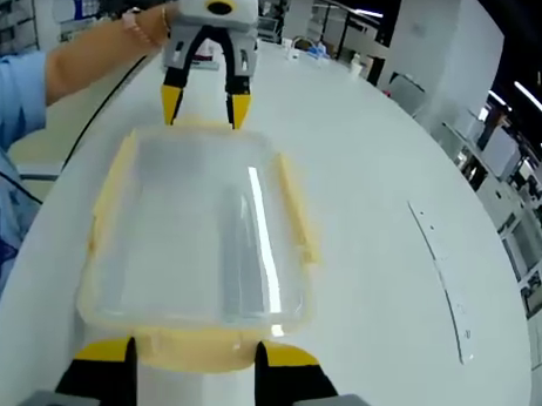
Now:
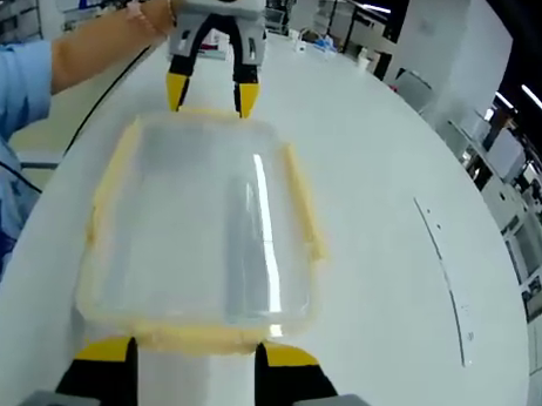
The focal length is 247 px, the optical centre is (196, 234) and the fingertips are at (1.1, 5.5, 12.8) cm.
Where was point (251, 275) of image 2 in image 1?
[247, 279]
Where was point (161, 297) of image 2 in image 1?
[159, 301]
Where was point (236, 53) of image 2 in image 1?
[228, 64]
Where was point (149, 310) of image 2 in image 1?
[148, 313]
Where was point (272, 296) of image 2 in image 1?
[271, 297]
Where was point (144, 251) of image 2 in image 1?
[141, 259]
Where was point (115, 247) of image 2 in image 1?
[113, 255]
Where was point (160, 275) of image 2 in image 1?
[155, 281]
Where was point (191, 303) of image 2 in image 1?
[189, 306]
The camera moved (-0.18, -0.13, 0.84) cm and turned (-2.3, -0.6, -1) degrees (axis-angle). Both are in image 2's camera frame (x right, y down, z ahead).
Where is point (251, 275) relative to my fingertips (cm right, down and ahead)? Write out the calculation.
Same point in image 1: (247, 279)
Lens distortion: small
With the camera's turn undone = (247, 279) rotated by (2.3, 0.6, 1) degrees = (249, 270)
Shift in y = 270 − 275 = -5 px, too small to triangulate
Depth by eye ≈ 19.3 cm
Right of the camera = (x − centre x) × depth / focal length = (251 − 196) × 19.3 / 247 = 4.3 cm
Down from the camera = (y − centre y) × depth / focal length = (275 − 234) × 19.3 / 247 = 3.2 cm
Offset = (right, down, depth) − fingertips = (4.3, 3.2, 19.3) − (1.1, 5.5, 12.8) = (3.2, -2.3, 6.5) cm
Between the fingers? no
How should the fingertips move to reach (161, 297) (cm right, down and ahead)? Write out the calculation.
Same point in image 1: (159, 301)
Lens distortion: small
With the camera's turn undone = (159, 301) rotated by (2.3, 0.6, 1) degrees = (161, 290)
Shift in y = 290 − 297 = -7 px, too small to triangulate
Depth by eye ≈ 18.1 cm
Right of the camera ≈ -2.6 cm
Down from the camera ≈ 4.8 cm
Offset = (right, down, depth) − fingertips = (-2.6, 4.8, 18.1) − (1.1, 5.5, 12.8) = (-3.7, -0.7, 5.3) cm
Between the fingers? no
